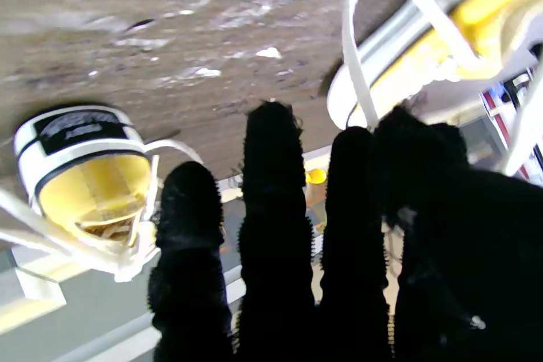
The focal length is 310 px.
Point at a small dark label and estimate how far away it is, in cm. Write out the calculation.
Pixel: (77, 126)
Endpoints: (76, 111), (82, 141)
Apparent span = sqrt((82 - 76)^2 + (141 - 111)^2) = 31 px
Physical span: about 1.7 cm
Depth = focal length * physical span / apparent span = 310 * 1.7 / 31 = 17.0 cm
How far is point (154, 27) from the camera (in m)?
0.141
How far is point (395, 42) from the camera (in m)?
0.229
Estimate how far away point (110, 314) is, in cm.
40.7
